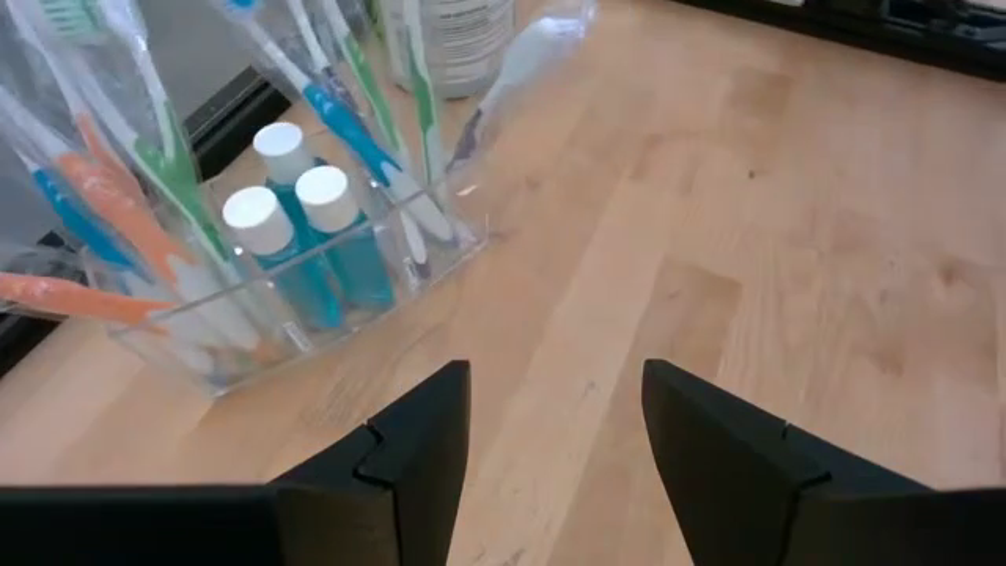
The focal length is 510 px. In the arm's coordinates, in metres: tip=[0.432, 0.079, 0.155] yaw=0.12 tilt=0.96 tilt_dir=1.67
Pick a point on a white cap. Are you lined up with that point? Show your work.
White cap: pixel (257, 219)
Where the gripper would land, going straight down: (520, 519)
Gap right in the image ≈ -0.112 m
Gap up in the image ≈ 0.096 m
Image right, in the arm's axes = (cos(yaw), sin(yaw)) = (cos(0.12), sin(0.12)) = (0.993, 0.120)
Image up, in the arm's axes = (-sin(yaw), cos(yaw)) = (-0.120, 0.993)
Move = gap right × image right + gap up × image up = -0.112 × (0.993, 0.120) + 0.096 × (-0.120, 0.993) = (-0.123, 0.082) m
New position = tip + move = (0.432, 0.079) + (-0.123, 0.082) = (0.309, 0.161) m
Length of the move = √((-0.123)² + 0.082²) = 0.148 m
Lined up (within 0.02 m)? 0.148 ≥ 0.02, so no
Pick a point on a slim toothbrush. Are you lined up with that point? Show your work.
Slim toothbrush: pixel (337, 115)
Where the gripper would land, going straight down: (520, 519)
Gap right in the image ≈ -0.088 m
Gap up in the image ≈ 0.155 m
Image right, in the arm's axes = (cos(yaw), sin(yaw)) = (cos(0.12), sin(0.12)) = (0.993, 0.120)
Image up, in the arm's axes = (-sin(yaw), cos(yaw)) = (-0.120, 0.993)
Move = gap right × image right + gap up × image up = -0.088 × (0.993, 0.120) + 0.155 × (-0.120, 0.993) = (-0.106, 0.143) m
New position = tip + move = (0.432, 0.079) + (-0.106, 0.143) = (0.326, 0.222) m
Length of the move = √((-0.106)² + 0.143²) = 0.178 m
Lined up (within 0.02 m)? 0.178 ≥ 0.02, so no
